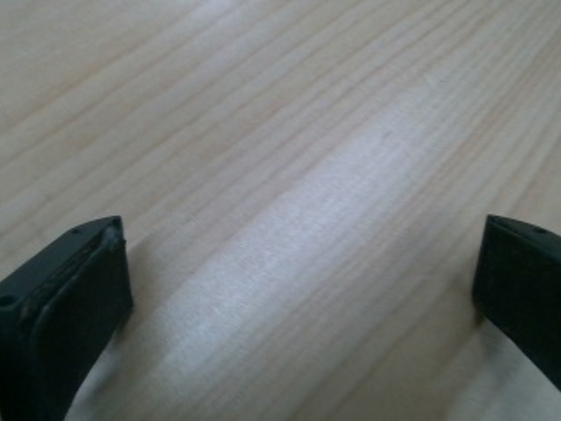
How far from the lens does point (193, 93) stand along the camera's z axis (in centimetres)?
12.4

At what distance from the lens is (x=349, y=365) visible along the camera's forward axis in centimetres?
9.4

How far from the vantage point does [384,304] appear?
0.10m

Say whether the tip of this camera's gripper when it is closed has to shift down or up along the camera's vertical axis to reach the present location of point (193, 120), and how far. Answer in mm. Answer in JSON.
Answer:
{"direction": "up", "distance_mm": 36}

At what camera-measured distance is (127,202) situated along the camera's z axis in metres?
0.11

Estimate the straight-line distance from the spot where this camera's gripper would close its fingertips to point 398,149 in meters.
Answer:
0.04

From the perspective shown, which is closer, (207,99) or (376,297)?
(376,297)

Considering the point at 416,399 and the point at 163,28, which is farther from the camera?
the point at 163,28

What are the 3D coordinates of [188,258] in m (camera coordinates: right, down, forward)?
(-0.025, 0.013, 0.103)

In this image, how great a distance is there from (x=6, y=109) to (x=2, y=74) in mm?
16

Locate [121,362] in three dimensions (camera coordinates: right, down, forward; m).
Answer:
(-0.040, 0.038, 0.092)

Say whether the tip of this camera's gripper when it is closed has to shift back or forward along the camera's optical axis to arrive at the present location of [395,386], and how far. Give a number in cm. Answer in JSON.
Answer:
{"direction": "back", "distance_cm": 2.1}

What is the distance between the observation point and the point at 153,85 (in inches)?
4.90

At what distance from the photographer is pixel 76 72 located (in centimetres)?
12.6

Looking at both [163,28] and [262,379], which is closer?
[262,379]

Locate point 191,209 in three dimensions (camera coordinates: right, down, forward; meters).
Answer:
(-0.026, 0.000, 0.108)

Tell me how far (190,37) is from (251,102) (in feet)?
0.12

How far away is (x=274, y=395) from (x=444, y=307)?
0.05 m

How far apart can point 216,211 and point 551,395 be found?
95 mm

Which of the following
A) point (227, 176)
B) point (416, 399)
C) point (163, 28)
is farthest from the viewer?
point (163, 28)

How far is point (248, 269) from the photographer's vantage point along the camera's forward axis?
0.10 metres

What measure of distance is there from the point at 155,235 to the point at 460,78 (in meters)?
0.11

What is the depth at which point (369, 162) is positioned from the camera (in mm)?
116

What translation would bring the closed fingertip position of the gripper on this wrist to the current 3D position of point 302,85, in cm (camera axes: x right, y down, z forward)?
(0.3, -4.9, 1.2)

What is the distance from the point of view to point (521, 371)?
0.313ft

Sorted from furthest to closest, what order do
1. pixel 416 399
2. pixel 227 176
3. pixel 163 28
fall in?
1. pixel 163 28
2. pixel 227 176
3. pixel 416 399
